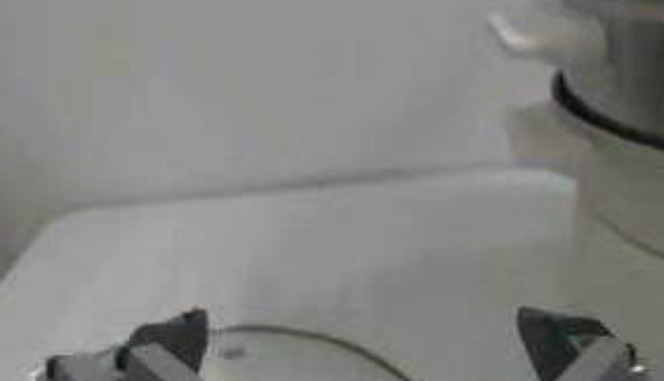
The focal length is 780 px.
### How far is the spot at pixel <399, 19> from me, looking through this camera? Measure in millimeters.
around 669mm

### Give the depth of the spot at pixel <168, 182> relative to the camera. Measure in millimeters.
around 728mm

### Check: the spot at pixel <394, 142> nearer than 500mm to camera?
no

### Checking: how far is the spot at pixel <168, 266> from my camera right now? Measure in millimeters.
around 606mm

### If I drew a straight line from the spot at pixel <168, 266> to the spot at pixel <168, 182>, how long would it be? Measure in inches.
around 5.6in

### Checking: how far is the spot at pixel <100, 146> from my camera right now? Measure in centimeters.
around 71.4cm

